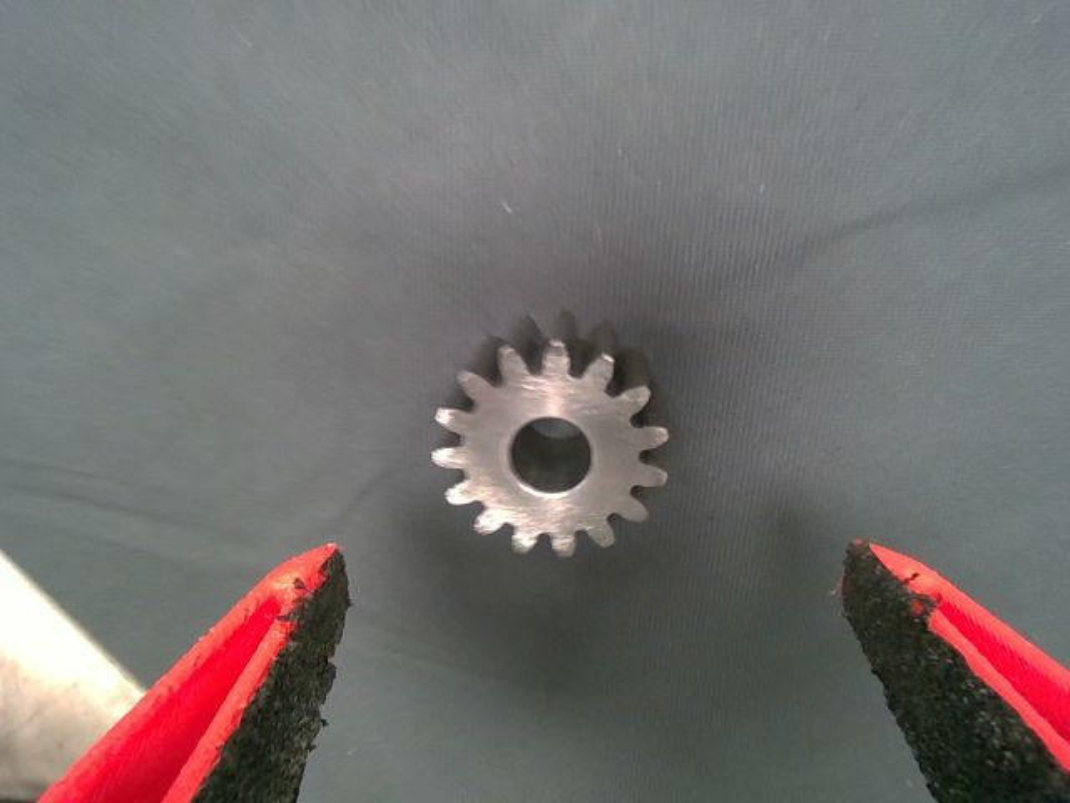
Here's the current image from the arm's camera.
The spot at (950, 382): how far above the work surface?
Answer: 0 mm
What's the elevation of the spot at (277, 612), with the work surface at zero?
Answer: 66 mm
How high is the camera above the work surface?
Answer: 127 mm
